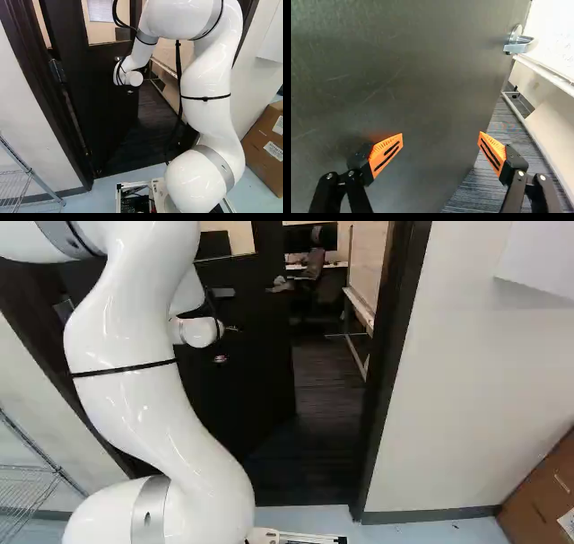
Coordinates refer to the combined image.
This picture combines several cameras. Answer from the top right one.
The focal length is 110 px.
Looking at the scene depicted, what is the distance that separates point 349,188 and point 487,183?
1063 mm

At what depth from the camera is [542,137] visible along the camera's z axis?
40.99 inches

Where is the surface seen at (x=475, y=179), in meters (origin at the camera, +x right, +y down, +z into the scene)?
(0.337, 0.583, 0.888)

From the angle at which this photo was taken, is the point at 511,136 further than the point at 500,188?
Yes

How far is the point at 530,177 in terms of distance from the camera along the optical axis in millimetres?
101

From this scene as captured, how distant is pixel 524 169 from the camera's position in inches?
4.26

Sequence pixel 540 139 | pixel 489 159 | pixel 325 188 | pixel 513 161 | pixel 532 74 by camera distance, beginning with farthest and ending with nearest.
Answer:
pixel 532 74 → pixel 540 139 → pixel 489 159 → pixel 513 161 → pixel 325 188

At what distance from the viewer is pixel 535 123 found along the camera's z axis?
115.4 cm

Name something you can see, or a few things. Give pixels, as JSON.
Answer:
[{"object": "silver metal lever handle", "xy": [518, 46]}]

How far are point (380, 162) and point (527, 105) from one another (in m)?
1.990

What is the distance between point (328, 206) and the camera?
0.075 m

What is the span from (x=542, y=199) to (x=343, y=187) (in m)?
0.179

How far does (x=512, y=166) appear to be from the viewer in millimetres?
107

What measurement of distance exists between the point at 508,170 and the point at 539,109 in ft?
4.866

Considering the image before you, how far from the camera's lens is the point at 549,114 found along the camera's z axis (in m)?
1.012

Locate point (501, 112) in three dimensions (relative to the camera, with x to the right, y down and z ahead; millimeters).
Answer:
(948, 26, 1511)

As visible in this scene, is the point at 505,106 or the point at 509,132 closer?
the point at 509,132

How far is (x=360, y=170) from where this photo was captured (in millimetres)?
104
